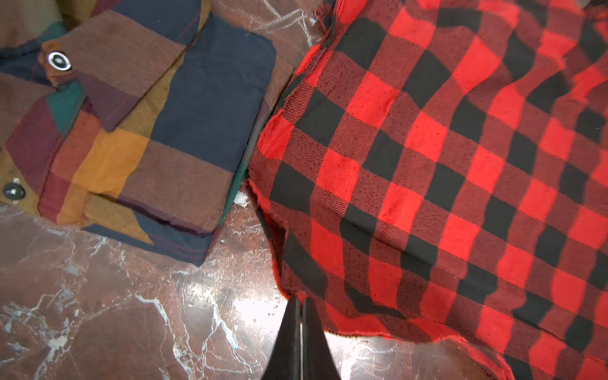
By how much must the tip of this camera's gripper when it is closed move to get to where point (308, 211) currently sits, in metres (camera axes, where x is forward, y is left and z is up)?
(0.115, -0.006, 0.031)

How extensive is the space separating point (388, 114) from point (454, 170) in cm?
9.9

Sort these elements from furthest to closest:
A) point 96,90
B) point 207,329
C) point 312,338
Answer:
point 207,329 > point 96,90 > point 312,338

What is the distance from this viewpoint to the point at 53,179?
0.524 ft

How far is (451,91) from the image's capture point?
0.235 m

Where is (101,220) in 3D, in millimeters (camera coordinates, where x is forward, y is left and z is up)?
(166, 158, -23)

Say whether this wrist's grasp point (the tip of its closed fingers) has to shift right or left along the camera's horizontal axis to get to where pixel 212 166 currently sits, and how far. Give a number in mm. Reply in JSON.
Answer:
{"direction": "left", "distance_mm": 76}

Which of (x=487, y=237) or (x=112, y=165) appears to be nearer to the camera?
(x=112, y=165)

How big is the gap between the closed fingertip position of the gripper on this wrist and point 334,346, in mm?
163

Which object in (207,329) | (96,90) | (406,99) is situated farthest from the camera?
(406,99)

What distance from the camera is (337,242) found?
0.211 meters

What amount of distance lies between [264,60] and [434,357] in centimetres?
33.1

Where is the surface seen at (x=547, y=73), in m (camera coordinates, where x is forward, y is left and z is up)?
(0.251, -0.289, 0.128)

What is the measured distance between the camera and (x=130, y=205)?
16.9 cm

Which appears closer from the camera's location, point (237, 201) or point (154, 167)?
point (154, 167)

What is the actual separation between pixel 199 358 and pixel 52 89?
0.241 m

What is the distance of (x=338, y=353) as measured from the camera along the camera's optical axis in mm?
219

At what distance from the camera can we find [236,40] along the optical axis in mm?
175

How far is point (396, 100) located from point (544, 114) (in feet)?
0.661

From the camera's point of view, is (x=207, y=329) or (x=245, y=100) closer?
(x=245, y=100)

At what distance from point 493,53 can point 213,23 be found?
292 mm

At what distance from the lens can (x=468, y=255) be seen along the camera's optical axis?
0.242m

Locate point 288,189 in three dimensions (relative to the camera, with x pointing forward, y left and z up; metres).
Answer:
(0.206, 0.013, 0.000)

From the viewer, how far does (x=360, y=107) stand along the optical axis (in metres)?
0.217

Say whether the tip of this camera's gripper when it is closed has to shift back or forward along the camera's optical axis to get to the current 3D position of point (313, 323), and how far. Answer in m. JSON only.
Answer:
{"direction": "back", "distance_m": 0.018}

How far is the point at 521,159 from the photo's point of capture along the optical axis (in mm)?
255

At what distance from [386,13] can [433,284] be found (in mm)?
268
